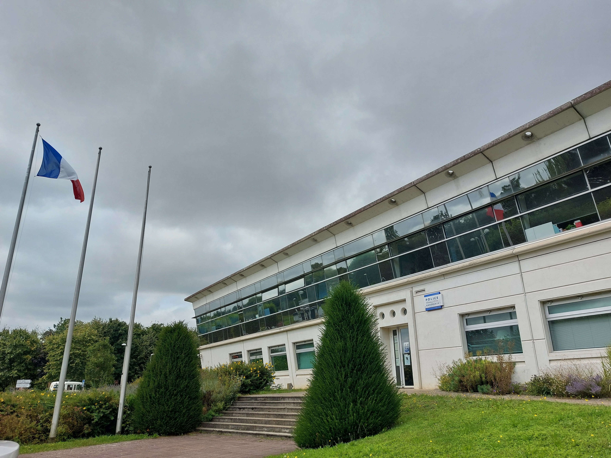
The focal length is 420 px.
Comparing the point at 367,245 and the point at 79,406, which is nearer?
the point at 79,406

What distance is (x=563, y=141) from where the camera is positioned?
41.5 feet

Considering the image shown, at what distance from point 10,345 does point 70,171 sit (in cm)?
4413

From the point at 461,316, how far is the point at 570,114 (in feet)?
23.9

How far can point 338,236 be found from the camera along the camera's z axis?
2206 centimetres

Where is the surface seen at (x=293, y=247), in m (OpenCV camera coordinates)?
(-0.70, 1.13, 25.19)

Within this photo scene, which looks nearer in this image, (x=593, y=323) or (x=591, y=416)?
(x=591, y=416)

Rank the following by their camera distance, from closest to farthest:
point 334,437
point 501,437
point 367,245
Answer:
point 501,437 < point 334,437 < point 367,245

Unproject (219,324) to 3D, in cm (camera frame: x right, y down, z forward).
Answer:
(-703, 786, 3434)

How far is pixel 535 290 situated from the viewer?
1266cm

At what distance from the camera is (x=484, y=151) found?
1445 cm

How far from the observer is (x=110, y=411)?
14734 mm

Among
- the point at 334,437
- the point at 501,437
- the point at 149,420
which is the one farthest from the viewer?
the point at 149,420

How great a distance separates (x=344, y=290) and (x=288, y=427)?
5429 mm

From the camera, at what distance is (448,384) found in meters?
13.3

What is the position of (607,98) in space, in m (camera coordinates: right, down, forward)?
(8.35, -3.62, 11.57)

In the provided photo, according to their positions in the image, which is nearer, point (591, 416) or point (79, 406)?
point (591, 416)

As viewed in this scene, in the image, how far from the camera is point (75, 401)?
14297 mm

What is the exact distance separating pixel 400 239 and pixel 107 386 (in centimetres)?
1423

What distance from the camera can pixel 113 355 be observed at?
50.7m

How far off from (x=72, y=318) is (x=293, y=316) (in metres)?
13.6

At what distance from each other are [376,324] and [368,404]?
2203mm

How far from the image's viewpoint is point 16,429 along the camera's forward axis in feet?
42.1
